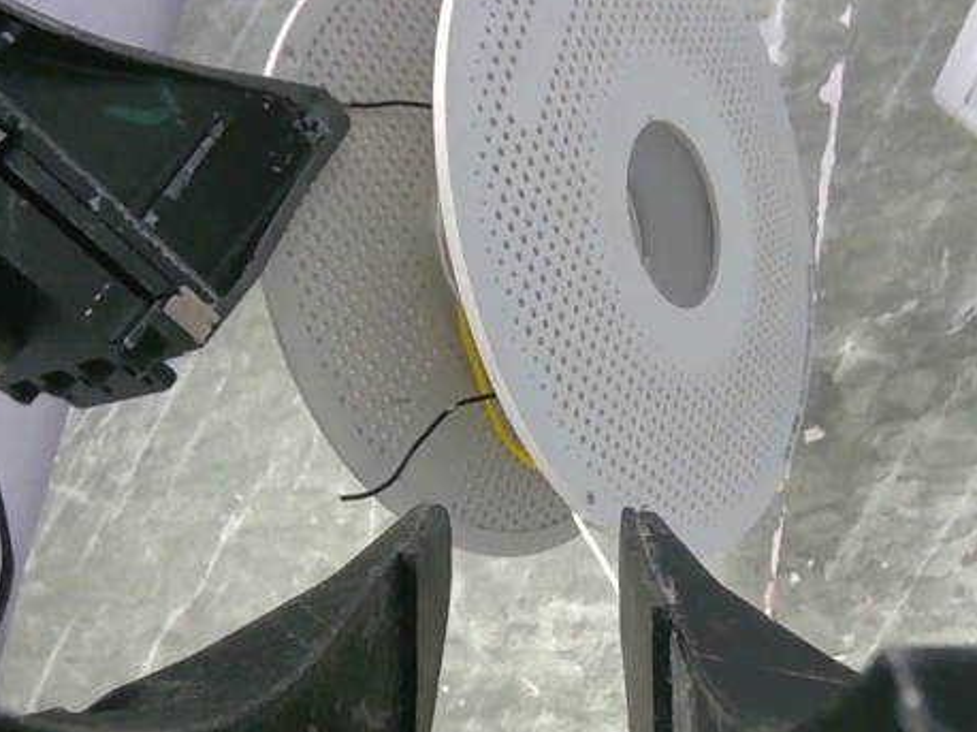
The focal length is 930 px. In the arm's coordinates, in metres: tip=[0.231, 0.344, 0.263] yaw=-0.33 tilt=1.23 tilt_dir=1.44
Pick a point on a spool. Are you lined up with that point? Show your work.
Spool: at (630, 235)
Where the gripper would land, going straight down: (865, 646)
Error right in the picture ~ -0.014 m
Error up in the picture ~ 0.093 m
Picture right, in the arm's axes = (cos(yaw), sin(yaw)) = (cos(-0.33), sin(-0.33)) = (0.946, -0.324)
Picture up, in the arm's axes = (-sin(yaw), cos(yaw)) = (0.324, 0.946)
Move = error right * picture right + error up * picture up = -0.014 * (0.946, -0.324) + 0.093 * (0.324, 0.946) = (0.017, 0.093) m
Goal = tip + move = (0.231, 0.344) + (0.017, 0.093) = (0.248, 0.437) m
Length of the move = sqrt(0.017**2 + 0.093**2) = 0.095 m
Lined up (within 0.02 m)? 0.095 >= 0.02, so no
